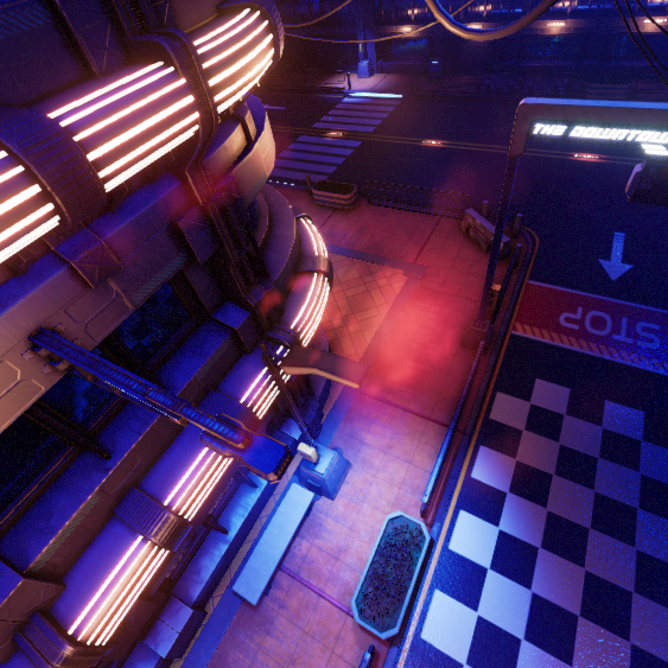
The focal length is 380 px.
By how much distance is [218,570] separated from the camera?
29.6 ft

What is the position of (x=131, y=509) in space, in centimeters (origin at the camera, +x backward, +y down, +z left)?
(-573, 256, 296)

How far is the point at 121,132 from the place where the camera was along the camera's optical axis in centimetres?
342

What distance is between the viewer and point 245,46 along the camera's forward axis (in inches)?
177

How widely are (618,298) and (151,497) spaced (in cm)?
1475

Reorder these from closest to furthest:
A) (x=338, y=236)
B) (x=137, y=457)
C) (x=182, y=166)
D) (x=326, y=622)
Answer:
(x=182, y=166), (x=137, y=457), (x=326, y=622), (x=338, y=236)

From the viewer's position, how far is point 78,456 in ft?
18.4

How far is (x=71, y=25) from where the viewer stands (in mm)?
3443

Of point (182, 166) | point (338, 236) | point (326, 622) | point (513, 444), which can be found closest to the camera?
point (182, 166)

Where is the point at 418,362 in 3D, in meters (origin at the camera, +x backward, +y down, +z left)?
(-12.19, 0.90, -2.73)

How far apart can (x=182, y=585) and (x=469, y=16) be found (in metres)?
34.1

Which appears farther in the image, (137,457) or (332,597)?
(332,597)

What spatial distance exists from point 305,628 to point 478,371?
792 cm

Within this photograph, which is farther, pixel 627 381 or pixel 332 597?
pixel 627 381

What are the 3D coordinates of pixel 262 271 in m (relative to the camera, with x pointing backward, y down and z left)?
(-7.48, -1.25, 1.39)

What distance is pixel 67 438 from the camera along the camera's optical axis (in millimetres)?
5363

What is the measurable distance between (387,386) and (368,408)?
96 centimetres

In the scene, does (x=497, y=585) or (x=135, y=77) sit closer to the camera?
(x=135, y=77)

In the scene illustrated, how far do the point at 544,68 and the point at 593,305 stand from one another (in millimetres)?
21238

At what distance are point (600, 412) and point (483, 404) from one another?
3.10 meters

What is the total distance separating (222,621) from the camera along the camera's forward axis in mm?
8756

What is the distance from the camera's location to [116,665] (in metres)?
7.85

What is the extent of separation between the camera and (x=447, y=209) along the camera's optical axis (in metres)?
17.4
